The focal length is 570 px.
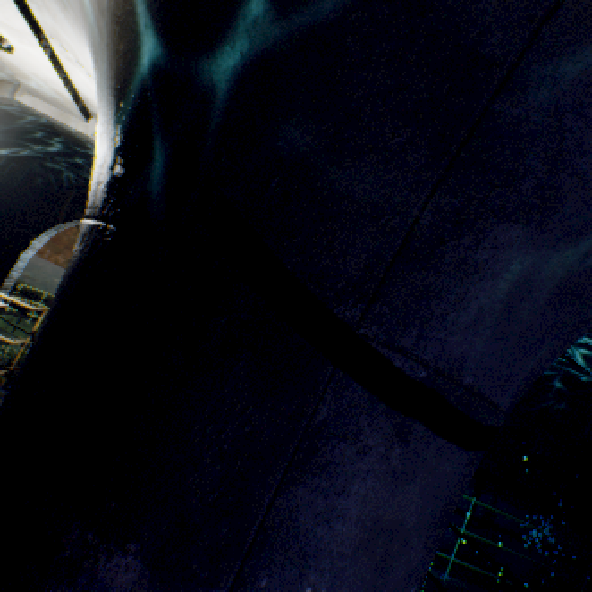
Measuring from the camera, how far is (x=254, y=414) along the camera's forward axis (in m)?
2.04

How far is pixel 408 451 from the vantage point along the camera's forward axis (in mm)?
2192

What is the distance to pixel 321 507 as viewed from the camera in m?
2.08

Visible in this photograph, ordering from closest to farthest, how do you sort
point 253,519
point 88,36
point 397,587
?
point 253,519 → point 397,587 → point 88,36

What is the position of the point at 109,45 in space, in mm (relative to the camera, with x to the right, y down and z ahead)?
(-791, -1101, 2515)

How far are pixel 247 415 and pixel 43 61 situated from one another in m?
5.63

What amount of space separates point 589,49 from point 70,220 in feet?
48.6

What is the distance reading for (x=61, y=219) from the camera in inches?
584

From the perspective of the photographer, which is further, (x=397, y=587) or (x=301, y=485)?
(x=397, y=587)

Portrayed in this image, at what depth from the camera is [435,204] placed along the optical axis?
189cm

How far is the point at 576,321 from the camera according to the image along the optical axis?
2444 mm

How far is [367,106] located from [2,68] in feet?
24.0

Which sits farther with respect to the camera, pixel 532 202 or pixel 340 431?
pixel 340 431

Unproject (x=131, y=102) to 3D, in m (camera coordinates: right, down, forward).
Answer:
(-0.66, -0.81, 2.39)

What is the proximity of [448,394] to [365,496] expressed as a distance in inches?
18.9

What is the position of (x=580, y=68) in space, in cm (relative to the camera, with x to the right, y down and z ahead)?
(88, -70, 161)

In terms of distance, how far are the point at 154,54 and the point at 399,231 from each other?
3.88 ft

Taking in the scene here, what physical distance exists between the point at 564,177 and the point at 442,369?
0.82 meters

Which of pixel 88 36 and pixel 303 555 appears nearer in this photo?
pixel 303 555

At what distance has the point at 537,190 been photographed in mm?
1845

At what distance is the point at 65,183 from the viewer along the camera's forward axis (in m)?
14.1

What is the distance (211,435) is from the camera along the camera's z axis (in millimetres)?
2045

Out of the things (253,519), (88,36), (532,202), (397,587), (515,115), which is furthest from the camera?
(88,36)
